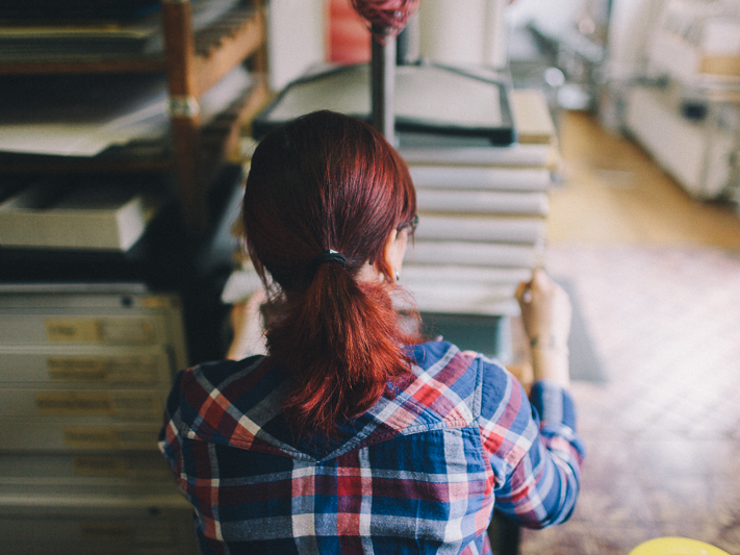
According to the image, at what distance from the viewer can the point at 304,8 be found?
6.31 feet

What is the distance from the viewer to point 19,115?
1112 mm

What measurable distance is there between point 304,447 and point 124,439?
27.0 inches

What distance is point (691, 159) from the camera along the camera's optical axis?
12.2 feet

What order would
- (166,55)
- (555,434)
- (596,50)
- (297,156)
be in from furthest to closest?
1. (596,50)
2. (166,55)
3. (555,434)
4. (297,156)

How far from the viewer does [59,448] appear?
1.19 meters

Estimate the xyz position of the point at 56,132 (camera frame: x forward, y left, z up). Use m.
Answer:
(1.03, 0.53, 0.24)

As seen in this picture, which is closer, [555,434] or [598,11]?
[555,434]

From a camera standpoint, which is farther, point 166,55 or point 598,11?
point 598,11

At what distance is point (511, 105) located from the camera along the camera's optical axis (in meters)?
0.97

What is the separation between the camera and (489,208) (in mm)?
970

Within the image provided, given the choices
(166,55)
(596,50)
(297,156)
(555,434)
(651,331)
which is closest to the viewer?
(297,156)

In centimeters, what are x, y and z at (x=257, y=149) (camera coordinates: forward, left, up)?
(68, 13, 14)

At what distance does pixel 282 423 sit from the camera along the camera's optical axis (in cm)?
68

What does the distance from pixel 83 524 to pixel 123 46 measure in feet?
3.13

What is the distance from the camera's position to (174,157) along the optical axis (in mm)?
1070

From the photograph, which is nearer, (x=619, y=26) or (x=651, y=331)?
(x=651, y=331)

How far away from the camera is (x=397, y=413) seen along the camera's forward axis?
26.0 inches

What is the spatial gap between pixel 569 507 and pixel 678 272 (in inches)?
91.9

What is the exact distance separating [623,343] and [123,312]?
72.0 inches

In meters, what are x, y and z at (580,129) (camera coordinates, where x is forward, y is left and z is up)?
(5.23, -1.82, 1.28)

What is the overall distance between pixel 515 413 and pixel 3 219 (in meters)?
0.89

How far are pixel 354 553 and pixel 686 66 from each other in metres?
3.92
